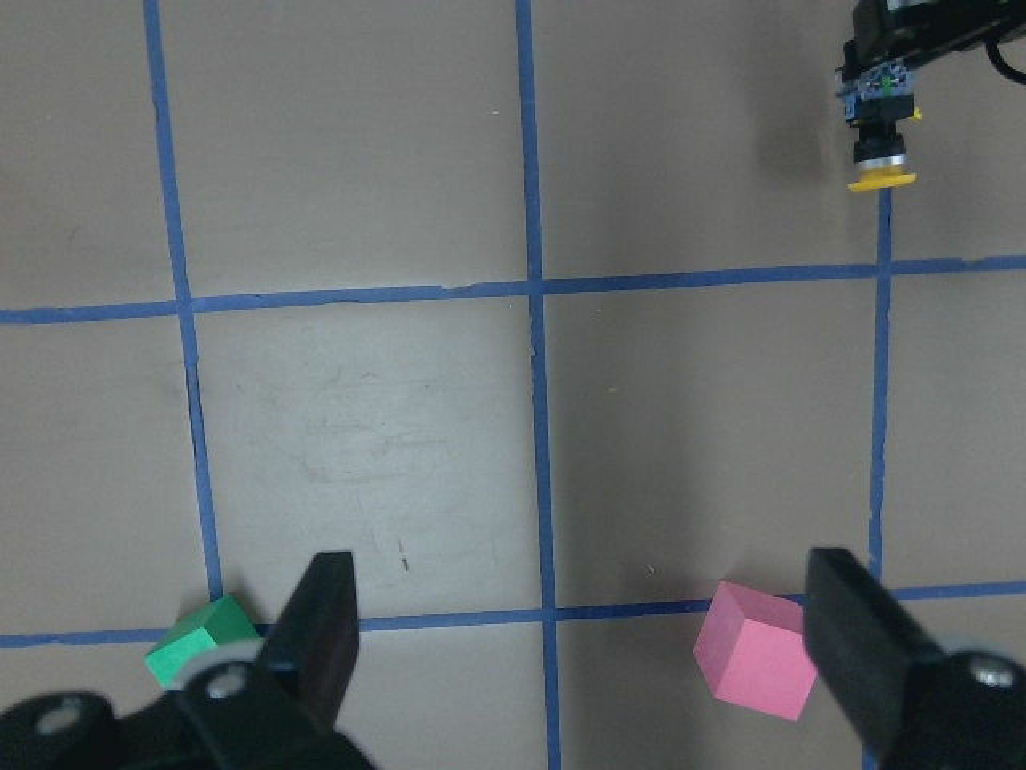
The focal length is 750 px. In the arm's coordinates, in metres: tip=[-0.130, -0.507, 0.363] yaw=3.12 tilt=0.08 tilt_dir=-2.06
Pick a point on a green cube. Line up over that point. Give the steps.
Green cube: pixel (218, 624)
Where the gripper would land: (534, 369)
Gap right in the picture ≈ -0.216 m
Gap up in the picture ≈ -0.167 m
Picture right, in the arm's axes = (cos(yaw), sin(yaw)) = (cos(3.12), sin(3.12)) = (-1.000, 0.022)
Picture up, in the arm's axes = (-sin(yaw), cos(yaw)) = (-0.022, -1.000)
Move = gap right × picture right + gap up × picture up = -0.216 × (-1.000, 0.022) + (-0.167) × (-0.022, -1.000) = (0.220, 0.162) m
Goal = tip + move = (-0.130, -0.507) + (0.220, 0.162) = (0.090, -0.345) m
Distance to move = √(0.220² + 0.162²) = 0.273 m
Lined up before moving (within 0.02 m)? 0.273 ≥ 0.02, so no
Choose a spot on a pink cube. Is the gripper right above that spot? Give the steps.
Pink cube: pixel (757, 666)
Where the gripper would land: (534, 369)
Gap right in the picture ≈ 0.142 m
Gap up in the picture ≈ -0.191 m
Picture right, in the arm's axes = (cos(yaw), sin(yaw)) = (cos(3.12), sin(3.12)) = (-1.000, 0.022)
Picture up, in the arm's axes = (-sin(yaw), cos(yaw)) = (-0.022, -1.000)
Move = gap right × picture right + gap up × picture up = 0.142 × (-1.000, 0.022) + (-0.191) × (-0.022, -1.000) = (-0.138, 0.194) m
Goal = tip + move = (-0.130, -0.507) + (-0.138, 0.194) = (-0.268, -0.313) m
Distance to move = √((-0.138)² + 0.194²) = 0.238 m
Lined up (within 0.02 m)? 0.238 ≥ 0.02, so no
